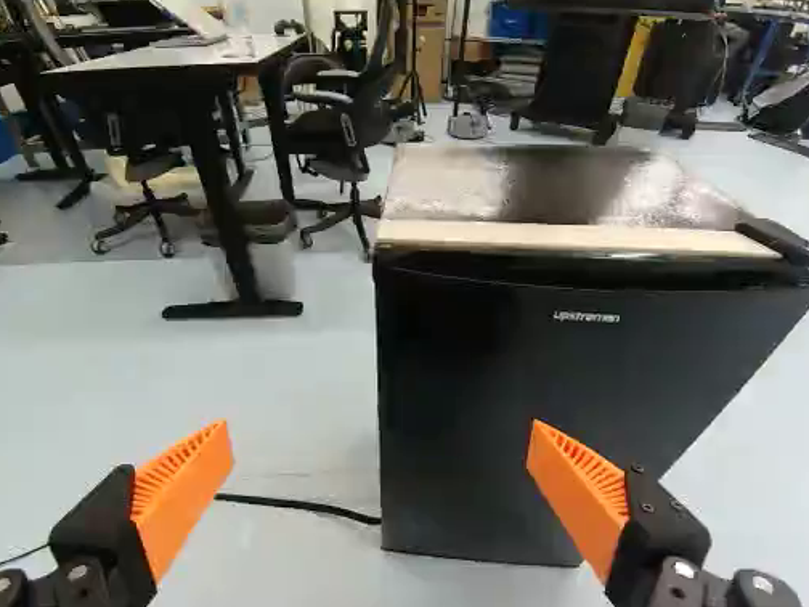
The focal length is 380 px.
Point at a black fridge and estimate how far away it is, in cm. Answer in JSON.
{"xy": [472, 374], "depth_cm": 49.3}
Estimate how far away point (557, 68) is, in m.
3.303
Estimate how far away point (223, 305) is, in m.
1.523
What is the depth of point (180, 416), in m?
1.160
